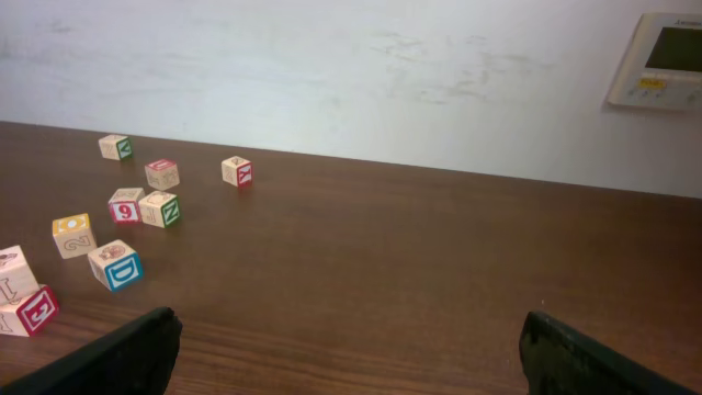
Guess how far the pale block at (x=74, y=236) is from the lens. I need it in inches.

13.9in

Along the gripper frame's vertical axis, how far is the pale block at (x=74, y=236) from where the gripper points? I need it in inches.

4.4in down

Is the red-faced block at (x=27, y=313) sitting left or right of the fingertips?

Left

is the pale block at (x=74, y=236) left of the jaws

Yes

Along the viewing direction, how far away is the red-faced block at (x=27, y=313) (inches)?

10.7in

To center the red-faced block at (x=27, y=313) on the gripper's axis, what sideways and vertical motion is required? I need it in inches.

9.7in left; 4.8in down

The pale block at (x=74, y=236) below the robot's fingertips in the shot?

No

